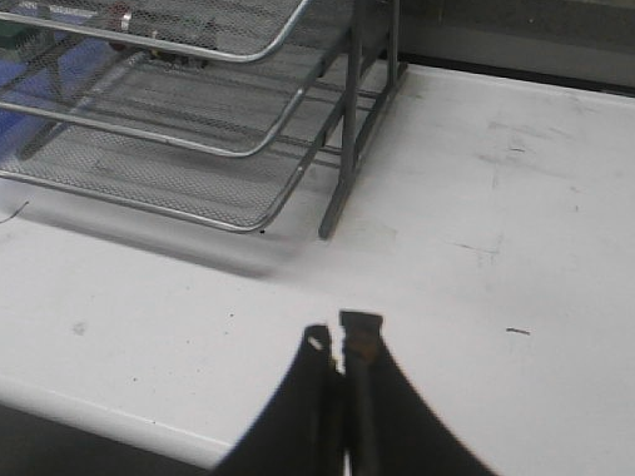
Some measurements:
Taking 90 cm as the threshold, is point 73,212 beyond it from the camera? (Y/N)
N
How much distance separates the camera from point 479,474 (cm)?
6.9 cm
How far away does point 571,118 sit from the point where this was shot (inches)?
23.6 in
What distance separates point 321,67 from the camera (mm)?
408 mm
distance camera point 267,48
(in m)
0.355 m
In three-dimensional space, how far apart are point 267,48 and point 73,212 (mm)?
232 mm
